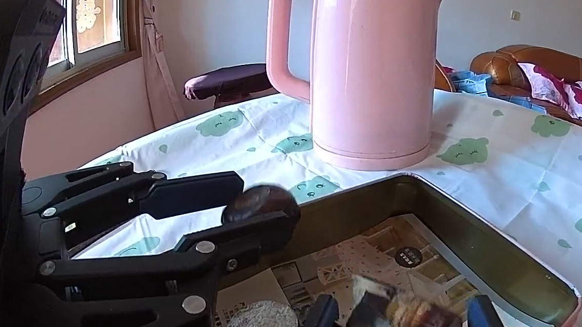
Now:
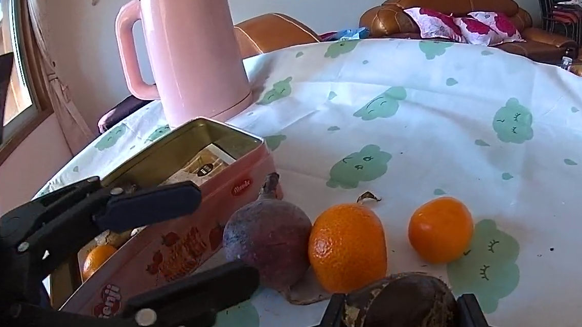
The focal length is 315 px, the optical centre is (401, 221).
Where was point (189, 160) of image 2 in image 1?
[373, 226]
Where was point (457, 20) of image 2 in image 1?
[566, 87]
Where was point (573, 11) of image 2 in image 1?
out of view
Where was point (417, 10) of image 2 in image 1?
[531, 67]
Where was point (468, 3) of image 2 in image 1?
[577, 71]
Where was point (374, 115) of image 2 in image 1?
out of view
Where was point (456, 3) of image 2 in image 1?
[567, 69]
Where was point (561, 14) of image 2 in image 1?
out of view
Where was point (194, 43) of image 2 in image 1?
[394, 53]
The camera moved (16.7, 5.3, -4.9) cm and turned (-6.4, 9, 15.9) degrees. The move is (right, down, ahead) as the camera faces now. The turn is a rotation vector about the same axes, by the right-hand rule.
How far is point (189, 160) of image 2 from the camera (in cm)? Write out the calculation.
Same point in image 1: (373, 226)
Lens distortion: too large to triangulate
Depth ≈ 27.4 cm
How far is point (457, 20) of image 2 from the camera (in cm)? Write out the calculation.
Same point in image 1: (566, 87)
Lens distortion: too large to triangulate
Depth ≈ 219.6 cm
